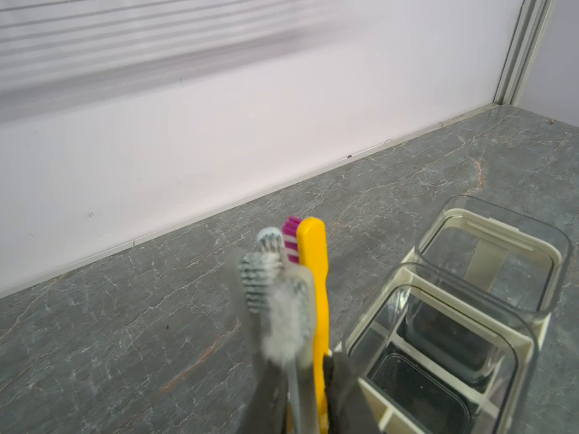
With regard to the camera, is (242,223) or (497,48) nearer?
(242,223)

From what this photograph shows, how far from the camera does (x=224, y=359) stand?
0.26 m

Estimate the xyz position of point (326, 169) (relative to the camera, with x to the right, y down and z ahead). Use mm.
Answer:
(62, -73, 465)

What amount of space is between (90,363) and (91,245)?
0.17m

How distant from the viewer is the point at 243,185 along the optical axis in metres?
0.45

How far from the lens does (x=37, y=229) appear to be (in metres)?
0.36

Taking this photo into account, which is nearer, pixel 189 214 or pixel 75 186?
pixel 75 186

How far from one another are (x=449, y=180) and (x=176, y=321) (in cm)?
39.3

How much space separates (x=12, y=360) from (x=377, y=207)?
1.379ft

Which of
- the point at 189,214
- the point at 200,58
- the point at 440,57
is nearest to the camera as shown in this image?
the point at 200,58

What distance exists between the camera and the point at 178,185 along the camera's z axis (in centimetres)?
40.8

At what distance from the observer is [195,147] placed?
0.39 m

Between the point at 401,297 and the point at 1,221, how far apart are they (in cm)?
43.4

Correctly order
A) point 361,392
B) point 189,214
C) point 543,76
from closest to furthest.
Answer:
point 361,392
point 189,214
point 543,76

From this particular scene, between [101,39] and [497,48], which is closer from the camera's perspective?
[101,39]

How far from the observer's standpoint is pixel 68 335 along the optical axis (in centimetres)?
30.3

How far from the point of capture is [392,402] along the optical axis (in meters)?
0.12

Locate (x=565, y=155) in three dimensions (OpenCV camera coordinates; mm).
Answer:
(424, -89, 422)

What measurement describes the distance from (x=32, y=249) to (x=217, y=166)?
0.24 metres

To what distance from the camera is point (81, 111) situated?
0.32m

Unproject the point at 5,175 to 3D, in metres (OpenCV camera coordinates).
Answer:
(-0.308, -0.042, 0.324)

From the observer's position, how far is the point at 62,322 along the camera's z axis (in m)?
0.32

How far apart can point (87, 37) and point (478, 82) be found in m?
0.65
